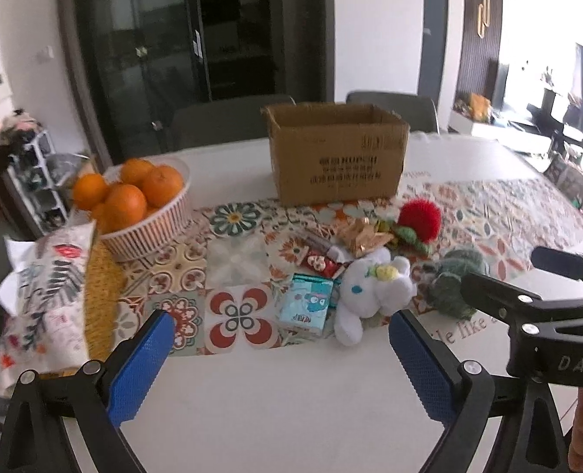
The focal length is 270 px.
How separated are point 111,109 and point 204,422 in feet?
5.879

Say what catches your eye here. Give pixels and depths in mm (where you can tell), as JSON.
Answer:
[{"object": "open cardboard box", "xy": [337, 152], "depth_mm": 412}, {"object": "white plush toy", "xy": [371, 293], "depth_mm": 293}, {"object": "red fluffy plush", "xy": [419, 219], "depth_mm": 370}, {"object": "floral tissue pouch", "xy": [45, 289]}, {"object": "teal packet", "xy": [306, 302], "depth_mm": 307}, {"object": "red snack packet", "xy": [319, 265], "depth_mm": 364}]

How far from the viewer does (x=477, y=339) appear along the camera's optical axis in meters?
0.279

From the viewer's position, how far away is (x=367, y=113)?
51.0 cm

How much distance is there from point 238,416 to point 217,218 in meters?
0.334

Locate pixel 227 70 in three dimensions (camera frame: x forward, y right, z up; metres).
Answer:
(1.508, -0.422, 1.116)

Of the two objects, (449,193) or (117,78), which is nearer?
(449,193)

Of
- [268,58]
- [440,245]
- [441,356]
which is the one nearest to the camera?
[441,356]

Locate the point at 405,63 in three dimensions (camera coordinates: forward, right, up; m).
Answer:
(1.311, 0.727, 1.086)

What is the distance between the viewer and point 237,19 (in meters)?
1.254

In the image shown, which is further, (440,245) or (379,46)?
(379,46)

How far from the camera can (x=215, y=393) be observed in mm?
252

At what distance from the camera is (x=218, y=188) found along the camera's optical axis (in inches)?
21.25

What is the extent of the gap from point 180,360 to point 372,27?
67.63 inches

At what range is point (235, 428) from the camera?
0.734 ft

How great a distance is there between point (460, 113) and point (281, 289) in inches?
115.19

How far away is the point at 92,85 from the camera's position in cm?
110.3

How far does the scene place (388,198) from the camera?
506 millimetres
